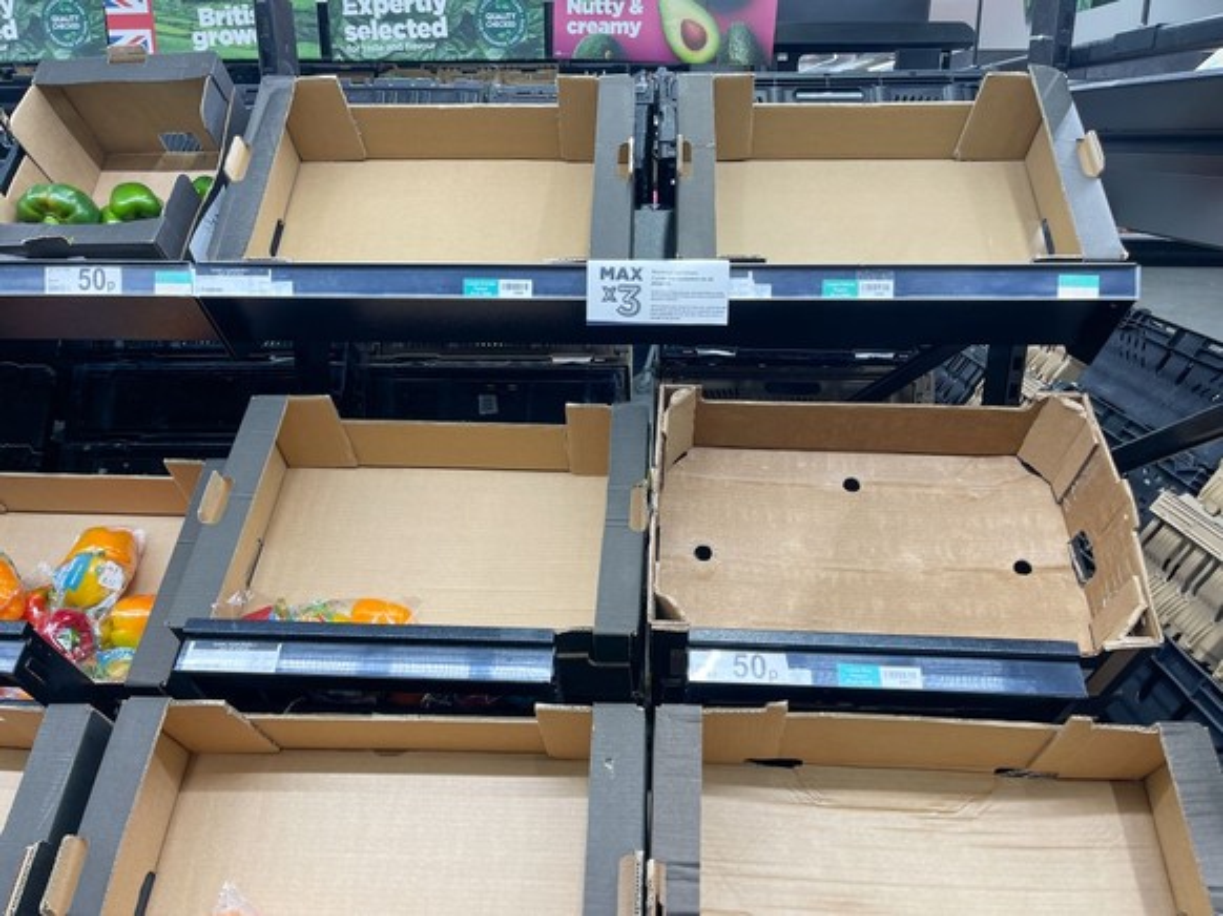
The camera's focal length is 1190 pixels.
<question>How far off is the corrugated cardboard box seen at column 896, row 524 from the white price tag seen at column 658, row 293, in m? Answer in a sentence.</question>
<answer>The straight-line distance between the white price tag seen at column 658, row 293 and the corrugated cardboard box seen at column 896, row 524 is 0.434 meters.</answer>
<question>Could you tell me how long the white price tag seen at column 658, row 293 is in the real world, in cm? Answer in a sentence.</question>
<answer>The longest measurement of the white price tag seen at column 658, row 293 is around 16.8 centimeters.</answer>
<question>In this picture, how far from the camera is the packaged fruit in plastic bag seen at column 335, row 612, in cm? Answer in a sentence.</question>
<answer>From the viewpoint of this photo, the packaged fruit in plastic bag seen at column 335, row 612 is 148.3 centimeters away.</answer>
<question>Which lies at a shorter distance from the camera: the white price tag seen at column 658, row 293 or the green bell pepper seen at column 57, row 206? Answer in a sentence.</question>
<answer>Of the white price tag seen at column 658, row 293 and the green bell pepper seen at column 57, row 206, the one in front from the camera's view is the white price tag.</answer>
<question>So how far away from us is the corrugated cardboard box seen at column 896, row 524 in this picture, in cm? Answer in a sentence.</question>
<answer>Measured from the camera, the corrugated cardboard box seen at column 896, row 524 is 153.0 centimeters away.</answer>
